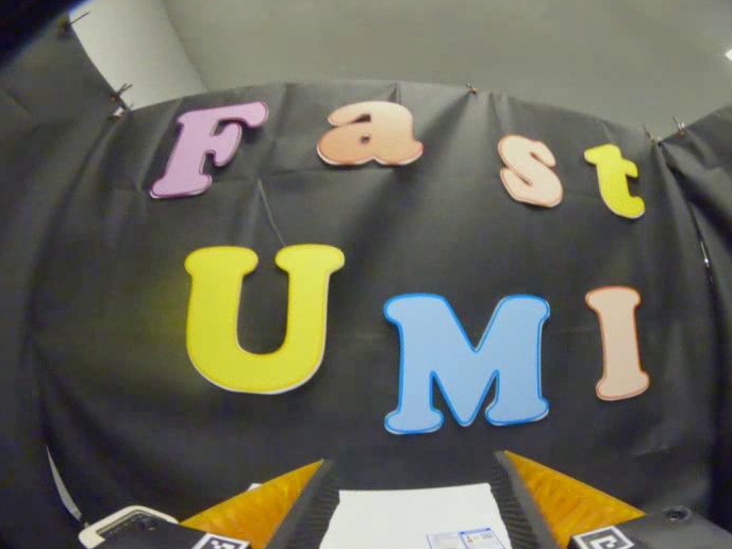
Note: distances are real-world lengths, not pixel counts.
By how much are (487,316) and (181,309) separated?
64.2cm

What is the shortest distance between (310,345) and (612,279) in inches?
28.69

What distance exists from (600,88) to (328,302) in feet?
7.61

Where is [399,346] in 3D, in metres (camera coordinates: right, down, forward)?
(0.064, 0.157, 0.641)

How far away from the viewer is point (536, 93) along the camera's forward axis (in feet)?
5.81

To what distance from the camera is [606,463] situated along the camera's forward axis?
1.731ft

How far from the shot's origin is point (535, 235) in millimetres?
715

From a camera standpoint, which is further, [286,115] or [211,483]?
[286,115]

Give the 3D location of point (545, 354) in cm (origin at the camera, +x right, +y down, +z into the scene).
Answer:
(38.0, 18.9, 63.2)

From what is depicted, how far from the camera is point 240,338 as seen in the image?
0.64 metres

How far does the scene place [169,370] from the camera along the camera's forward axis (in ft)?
1.94

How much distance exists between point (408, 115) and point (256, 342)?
721mm

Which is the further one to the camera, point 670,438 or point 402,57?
point 402,57

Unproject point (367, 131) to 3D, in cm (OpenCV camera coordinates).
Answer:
(-0.6, -41.1, 79.2)

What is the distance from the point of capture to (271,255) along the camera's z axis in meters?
0.69

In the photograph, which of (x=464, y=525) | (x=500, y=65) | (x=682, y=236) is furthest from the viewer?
(x=500, y=65)

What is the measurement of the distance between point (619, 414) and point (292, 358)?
0.76m

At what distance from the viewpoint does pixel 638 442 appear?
52.8 centimetres

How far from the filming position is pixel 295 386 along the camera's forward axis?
59.8 centimetres

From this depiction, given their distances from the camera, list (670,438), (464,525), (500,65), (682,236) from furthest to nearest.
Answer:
(500,65), (682,236), (670,438), (464,525)

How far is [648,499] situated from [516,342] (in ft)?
2.18

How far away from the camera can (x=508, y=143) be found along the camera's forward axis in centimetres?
77.8
